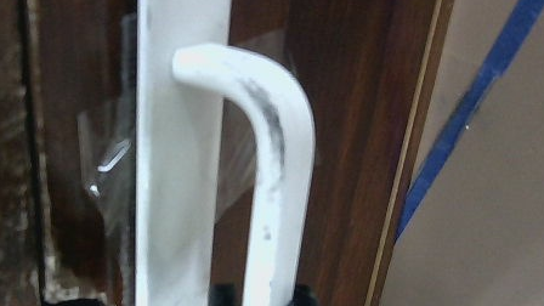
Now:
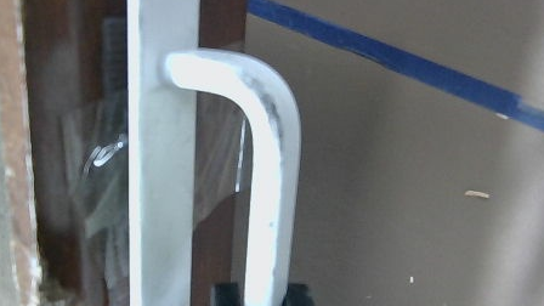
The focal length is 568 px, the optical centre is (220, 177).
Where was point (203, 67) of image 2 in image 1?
moved
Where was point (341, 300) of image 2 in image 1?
out of view
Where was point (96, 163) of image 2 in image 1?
moved
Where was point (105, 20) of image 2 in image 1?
moved
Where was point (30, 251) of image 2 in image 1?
moved
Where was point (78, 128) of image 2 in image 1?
moved
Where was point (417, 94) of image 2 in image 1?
out of view
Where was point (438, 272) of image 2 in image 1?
out of view
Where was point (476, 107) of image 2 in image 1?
out of view
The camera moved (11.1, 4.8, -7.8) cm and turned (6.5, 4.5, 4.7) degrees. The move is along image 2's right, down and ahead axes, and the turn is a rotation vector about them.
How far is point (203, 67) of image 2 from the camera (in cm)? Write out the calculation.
In image 1: it moved, so can't triangulate
Estimated depth: about 12.3 cm
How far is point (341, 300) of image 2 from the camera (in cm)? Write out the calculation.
In image 1: out of view, so can't triangulate
Estimated depth: about 29.8 cm
